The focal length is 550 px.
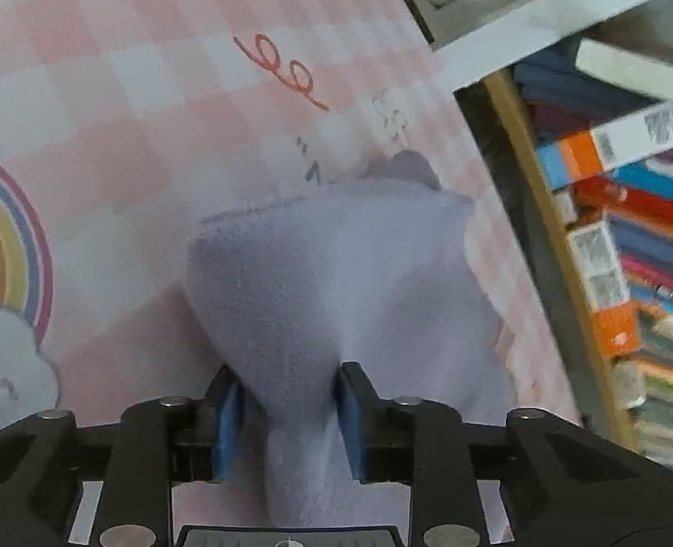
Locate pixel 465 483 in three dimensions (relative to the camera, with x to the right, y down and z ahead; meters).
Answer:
(0.019, 0.031, 0.076)

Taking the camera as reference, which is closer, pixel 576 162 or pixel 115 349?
pixel 115 349

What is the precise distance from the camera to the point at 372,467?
100 millimetres

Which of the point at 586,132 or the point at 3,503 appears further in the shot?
the point at 586,132

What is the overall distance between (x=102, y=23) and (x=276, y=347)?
0.395 feet

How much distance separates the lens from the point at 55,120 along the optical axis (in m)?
0.14

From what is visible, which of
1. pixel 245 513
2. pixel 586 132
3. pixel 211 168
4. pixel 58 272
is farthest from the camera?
pixel 586 132

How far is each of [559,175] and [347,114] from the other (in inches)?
11.06

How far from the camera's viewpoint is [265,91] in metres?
0.22

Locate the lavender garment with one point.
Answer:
(350, 295)

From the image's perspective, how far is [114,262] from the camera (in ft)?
0.46

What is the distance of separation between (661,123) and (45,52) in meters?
0.47

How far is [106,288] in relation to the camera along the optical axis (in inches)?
5.37

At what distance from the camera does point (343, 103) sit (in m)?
0.28

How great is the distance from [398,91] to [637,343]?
362mm

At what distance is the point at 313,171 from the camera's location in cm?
23.4

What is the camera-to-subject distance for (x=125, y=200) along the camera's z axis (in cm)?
15.0

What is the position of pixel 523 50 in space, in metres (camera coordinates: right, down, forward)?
(0.159, -0.183, 0.418)
